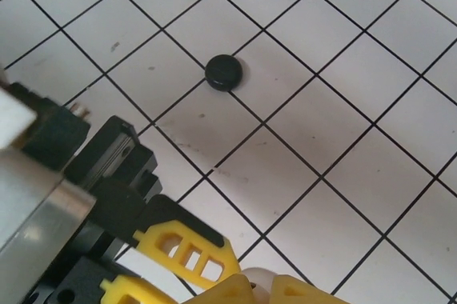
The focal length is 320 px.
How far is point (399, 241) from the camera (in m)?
0.366
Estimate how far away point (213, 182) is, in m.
0.383
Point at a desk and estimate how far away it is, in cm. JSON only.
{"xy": [384, 182], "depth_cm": 38.4}
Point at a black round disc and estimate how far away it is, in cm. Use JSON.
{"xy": [222, 71], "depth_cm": 40.1}
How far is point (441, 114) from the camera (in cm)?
40.7
